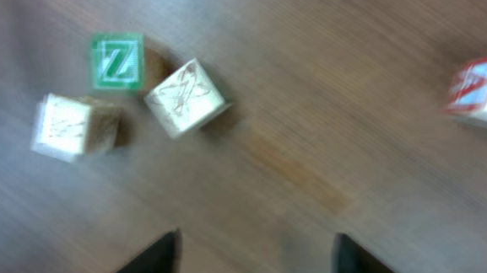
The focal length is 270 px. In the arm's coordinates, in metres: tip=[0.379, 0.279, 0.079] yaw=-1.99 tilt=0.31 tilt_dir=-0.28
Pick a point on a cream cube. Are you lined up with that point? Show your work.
Cream cube: at (185, 100)
Going straight down, the gripper lands at: (263, 181)
Error right in the picture ≈ -0.043 m
Error up in the picture ≈ 0.052 m
Picture right, in the arm's axes = (cos(yaw), sin(yaw)) = (cos(-1.99), sin(-1.99)) = (-0.407, -0.913)
Picture up, in the arm's axes = (-sin(yaw), cos(yaw)) = (0.913, -0.407)
Move = error right · picture right + error up · picture up = -0.043 · (-0.407, -0.913) + 0.052 · (0.913, -0.407) = (0.065, 0.018) m
New position = tip + move = (0.379, 0.279) + (0.065, 0.018) = (0.444, 0.297) m
Distance to move = √(0.065² + 0.018²) = 0.067 m
Lined up (within 0.02 m)? 0.067 ≥ 0.02, so no
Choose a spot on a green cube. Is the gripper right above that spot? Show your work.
Green cube: at (117, 50)
Going straight down, the gripper lands at: (263, 181)
Error right in the picture ≈ -0.080 m
Error up in the picture ≈ 0.079 m
Picture right, in the arm's axes = (cos(yaw), sin(yaw)) = (cos(-1.99), sin(-1.99)) = (-0.407, -0.913)
Picture up, in the arm's axes = (-sin(yaw), cos(yaw)) = (0.913, -0.407)
Move = error right · picture right + error up · picture up = -0.080 · (-0.407, -0.913) + 0.079 · (0.913, -0.407) = (0.105, 0.041) m
New position = tip + move = (0.379, 0.279) + (0.105, 0.041) = (0.484, 0.320) m
Distance to move = √(0.105² + 0.041²) = 0.113 m
Lined up (within 0.02 m)? 0.113 ≥ 0.02, so no
